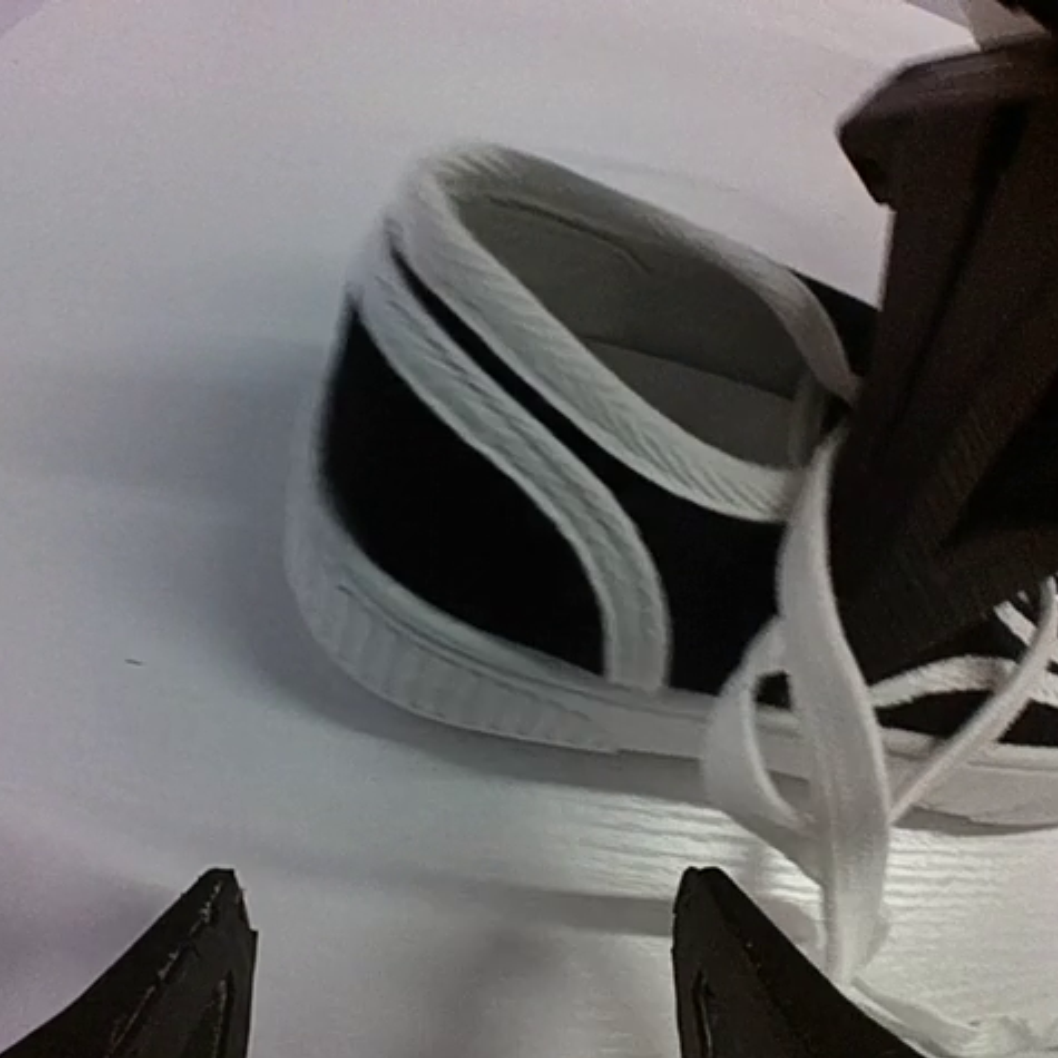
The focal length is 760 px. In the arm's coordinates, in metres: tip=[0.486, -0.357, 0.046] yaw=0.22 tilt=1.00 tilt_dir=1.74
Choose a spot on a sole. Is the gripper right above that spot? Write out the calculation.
Sole: at (413, 655)
Where the gripper would land: (453, 920)
Gap right in the picture ≈ -0.008 m
Gap up in the picture ≈ 0.039 m
Picture right, in the arm's axes = (cos(yaw), sin(yaw)) = (cos(0.22), sin(0.22)) = (0.976, 0.218)
Picture up, in the arm's axes = (-sin(yaw), cos(yaw)) = (-0.218, 0.976)
Move = gap right · picture right + gap up · picture up = -0.008 · (0.976, 0.218) + 0.039 · (-0.218, 0.976) = (-0.016, 0.036) m
Goal = tip + move = (0.486, -0.357) + (-0.016, 0.036) = (0.470, -0.321) m
Length of the move = √((-0.016)² + 0.036²) = 0.039 m
Lined up (within 0.02 m)? 0.039 ≥ 0.02, so no
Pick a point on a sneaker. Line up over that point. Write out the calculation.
Sneaker: at (571, 417)
Where the gripper would land: (453, 920)
Gap right in the picture ≈ 0.009 m
Gap up in the picture ≈ 0.050 m
Picture right, in the arm's axes = (cos(yaw), sin(yaw)) = (cos(0.22), sin(0.22)) = (0.976, 0.218)
Picture up, in the arm's axes = (-sin(yaw), cos(yaw)) = (-0.218, 0.976)
Move = gap right · picture right + gap up · picture up = 0.009 · (0.976, 0.218) + 0.050 · (-0.218, 0.976) = (-0.002, 0.051) m
Goal = tip + move = (0.486, -0.357) + (-0.002, 0.051) = (0.484, -0.306) m
Length of the move = √((-0.002)² + 0.051²) = 0.051 m
Lined up already (within 0.02 m)? 0.051 ≥ 0.02, so no
